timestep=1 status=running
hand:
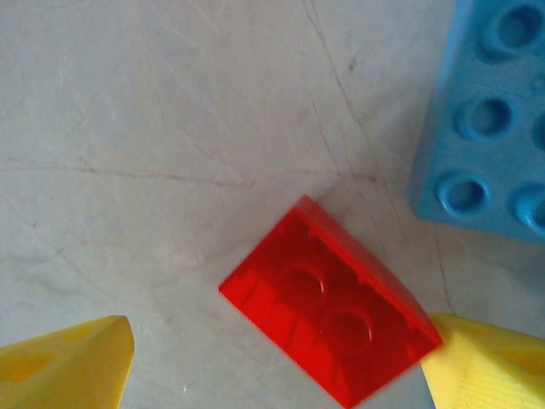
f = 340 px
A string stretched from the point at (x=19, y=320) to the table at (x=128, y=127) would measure 4 inches.
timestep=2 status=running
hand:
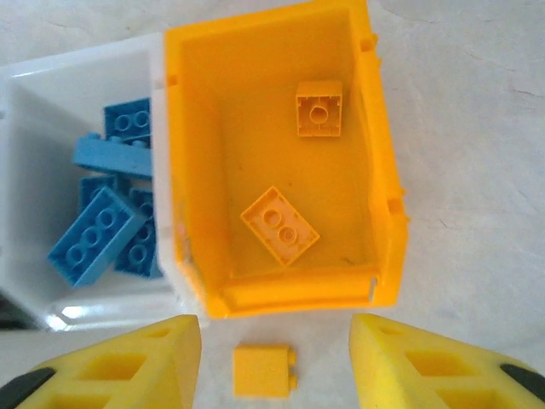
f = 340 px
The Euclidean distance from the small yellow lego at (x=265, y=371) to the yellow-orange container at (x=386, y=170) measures 6 inches.
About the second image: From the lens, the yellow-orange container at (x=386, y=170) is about 7 inches away.
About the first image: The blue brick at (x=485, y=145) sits 3 inches from the camera.
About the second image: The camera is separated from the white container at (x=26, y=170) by 9 inches.
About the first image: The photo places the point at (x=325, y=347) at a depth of 3 inches.
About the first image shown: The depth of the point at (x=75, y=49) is 4 inches.
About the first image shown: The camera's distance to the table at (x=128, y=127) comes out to 4 inches.
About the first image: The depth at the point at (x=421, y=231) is 4 inches.
